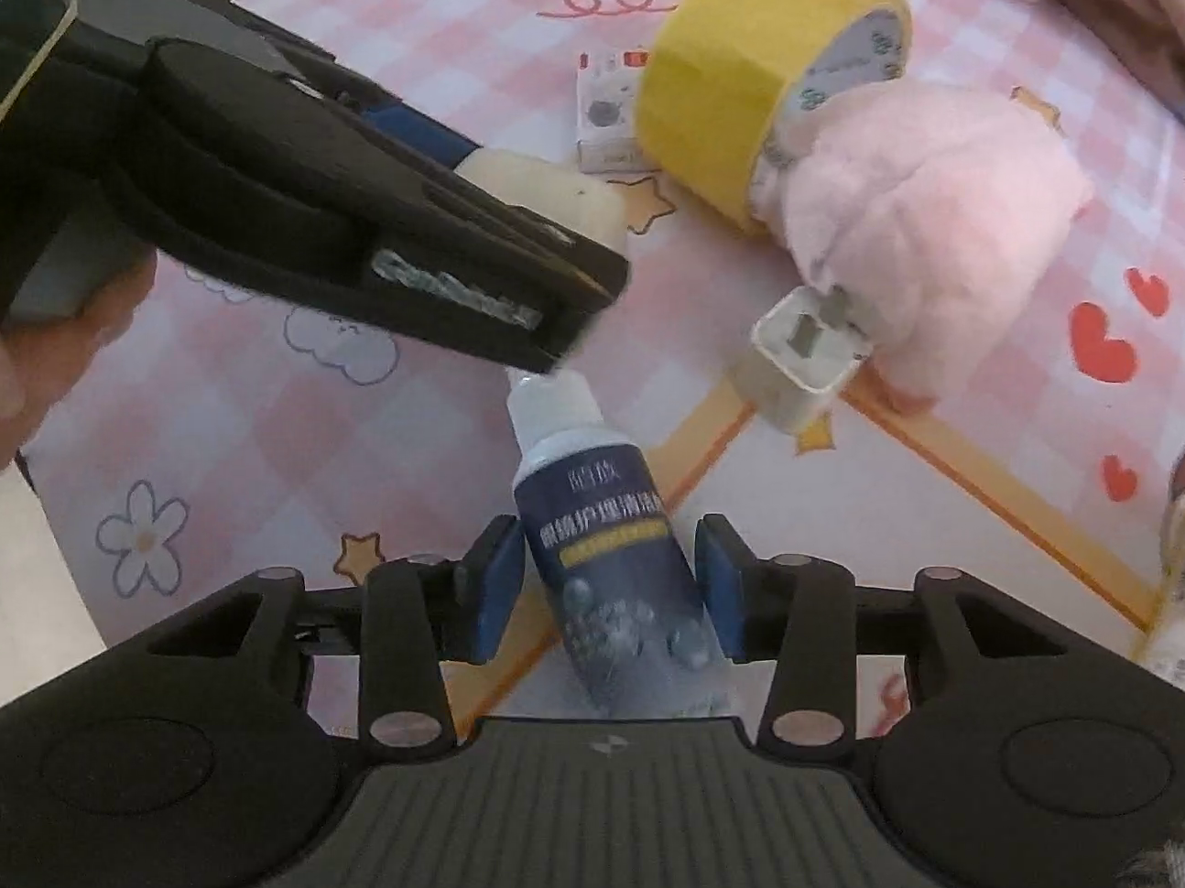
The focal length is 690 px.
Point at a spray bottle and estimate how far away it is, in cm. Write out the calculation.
Position in the image: (618, 572)
Endpoints: (540, 574), (671, 524)
Apparent span = √((671 − 540)² + (574 − 524)²) = 140 px
Actual span ≈ 2.7 cm
Depth = focal length × actual span / apparent span = 690 × 2.7 / 140 = 13.3 cm
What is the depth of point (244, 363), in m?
0.203
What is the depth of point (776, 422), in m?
0.187
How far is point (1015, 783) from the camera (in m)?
0.043
